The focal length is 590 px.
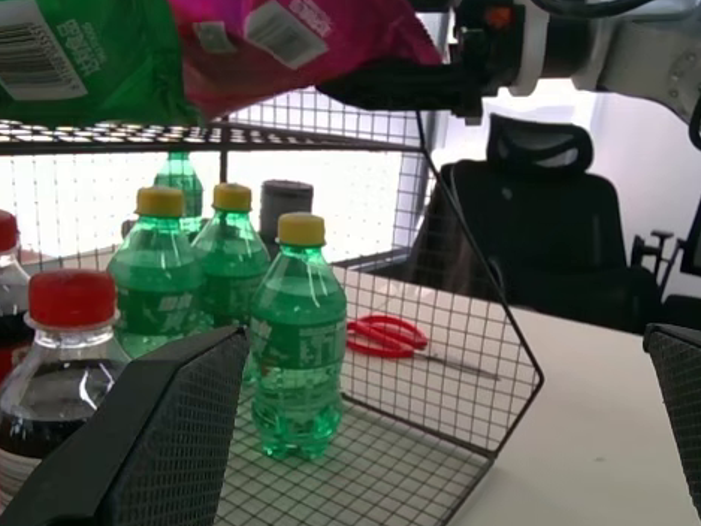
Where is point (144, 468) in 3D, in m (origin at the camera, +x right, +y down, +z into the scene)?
(-0.022, 0.022, 0.064)

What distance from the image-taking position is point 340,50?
0.27 metres

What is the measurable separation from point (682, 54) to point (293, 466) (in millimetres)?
328

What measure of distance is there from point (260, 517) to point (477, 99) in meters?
0.26

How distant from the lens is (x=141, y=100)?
0.22 meters

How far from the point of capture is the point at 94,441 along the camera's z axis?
6.5 centimetres

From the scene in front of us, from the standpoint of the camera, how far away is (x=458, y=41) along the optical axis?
0.30 metres

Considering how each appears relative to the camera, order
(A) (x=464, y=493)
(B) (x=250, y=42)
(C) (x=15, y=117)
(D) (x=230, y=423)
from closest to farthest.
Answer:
(D) (x=230, y=423), (C) (x=15, y=117), (B) (x=250, y=42), (A) (x=464, y=493)

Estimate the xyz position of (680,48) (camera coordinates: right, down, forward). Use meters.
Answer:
(0.166, -0.108, 0.286)

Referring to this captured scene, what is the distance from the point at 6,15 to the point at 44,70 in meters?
0.02

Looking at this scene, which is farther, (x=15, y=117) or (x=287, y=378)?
(x=287, y=378)

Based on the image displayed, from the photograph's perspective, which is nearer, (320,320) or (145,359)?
(145,359)

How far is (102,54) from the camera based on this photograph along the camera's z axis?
0.601ft

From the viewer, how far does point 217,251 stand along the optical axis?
1.391 ft

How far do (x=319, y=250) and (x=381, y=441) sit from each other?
14.9 centimetres

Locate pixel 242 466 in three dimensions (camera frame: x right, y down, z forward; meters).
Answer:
(-0.069, 0.132, 0.376)

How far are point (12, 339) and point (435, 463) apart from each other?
26.4 centimetres

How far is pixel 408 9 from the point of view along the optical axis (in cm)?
26.4

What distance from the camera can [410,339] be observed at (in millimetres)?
598

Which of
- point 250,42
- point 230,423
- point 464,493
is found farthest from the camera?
point 464,493

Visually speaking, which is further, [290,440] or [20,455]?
[290,440]

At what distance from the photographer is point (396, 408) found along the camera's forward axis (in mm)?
463
